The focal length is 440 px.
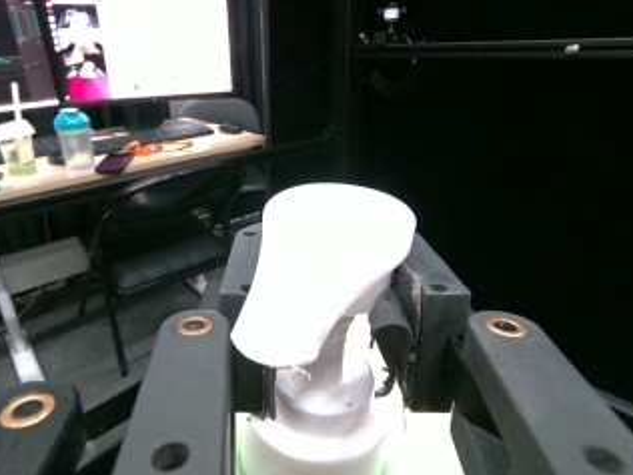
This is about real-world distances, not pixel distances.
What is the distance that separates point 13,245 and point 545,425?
2130mm

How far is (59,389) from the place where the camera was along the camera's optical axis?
5.8cm

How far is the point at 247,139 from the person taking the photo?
1486mm

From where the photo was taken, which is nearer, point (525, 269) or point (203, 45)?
point (525, 269)

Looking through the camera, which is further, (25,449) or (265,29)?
(265,29)

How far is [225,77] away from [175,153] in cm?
54.5

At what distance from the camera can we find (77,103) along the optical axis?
142.2cm

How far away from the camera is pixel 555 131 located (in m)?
1.09

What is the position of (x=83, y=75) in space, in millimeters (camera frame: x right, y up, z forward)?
(-786, 547, 1405)

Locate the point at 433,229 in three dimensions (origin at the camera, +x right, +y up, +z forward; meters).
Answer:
(0.377, 0.026, 1.440)

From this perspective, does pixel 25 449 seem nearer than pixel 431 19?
Yes

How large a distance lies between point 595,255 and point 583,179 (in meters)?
0.19

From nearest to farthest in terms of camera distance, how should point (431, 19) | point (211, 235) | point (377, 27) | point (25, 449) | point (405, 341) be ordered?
point (25, 449), point (405, 341), point (431, 19), point (377, 27), point (211, 235)

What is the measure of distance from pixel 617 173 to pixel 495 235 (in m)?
0.34

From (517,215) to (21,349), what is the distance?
5.561 ft

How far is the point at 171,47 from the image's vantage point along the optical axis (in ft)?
5.03

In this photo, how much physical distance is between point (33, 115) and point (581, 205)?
1690 millimetres

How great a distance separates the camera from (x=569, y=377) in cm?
6.3

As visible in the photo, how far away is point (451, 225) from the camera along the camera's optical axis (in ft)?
4.55

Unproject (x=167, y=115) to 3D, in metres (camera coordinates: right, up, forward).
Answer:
(-0.707, 0.579, 2.010)

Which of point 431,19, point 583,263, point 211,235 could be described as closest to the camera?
point 583,263

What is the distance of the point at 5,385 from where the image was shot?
1.42 meters

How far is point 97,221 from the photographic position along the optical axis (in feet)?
3.50
